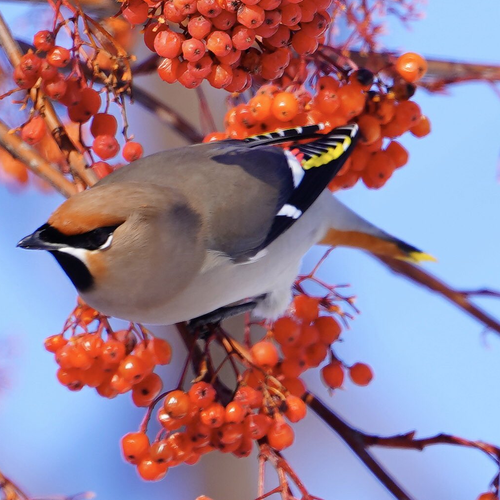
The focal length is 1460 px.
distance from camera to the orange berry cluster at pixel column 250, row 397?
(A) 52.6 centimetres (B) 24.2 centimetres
A
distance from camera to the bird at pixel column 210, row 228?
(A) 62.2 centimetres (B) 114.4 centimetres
A
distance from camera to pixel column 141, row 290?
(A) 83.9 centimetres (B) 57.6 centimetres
B
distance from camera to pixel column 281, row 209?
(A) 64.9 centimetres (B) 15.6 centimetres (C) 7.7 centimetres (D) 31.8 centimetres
A
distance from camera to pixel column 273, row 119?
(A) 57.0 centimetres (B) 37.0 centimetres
A
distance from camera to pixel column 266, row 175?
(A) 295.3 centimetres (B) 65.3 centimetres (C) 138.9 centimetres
B
